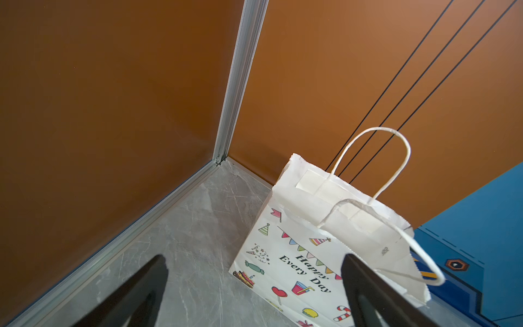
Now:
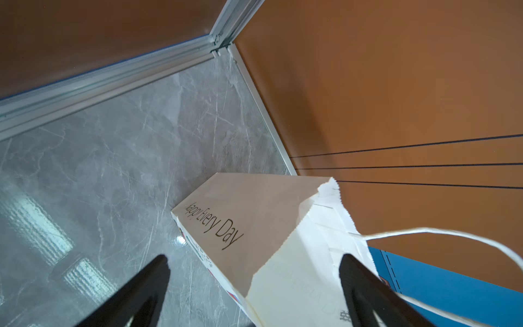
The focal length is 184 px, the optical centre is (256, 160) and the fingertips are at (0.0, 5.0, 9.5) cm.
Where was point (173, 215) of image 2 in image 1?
[231, 275]
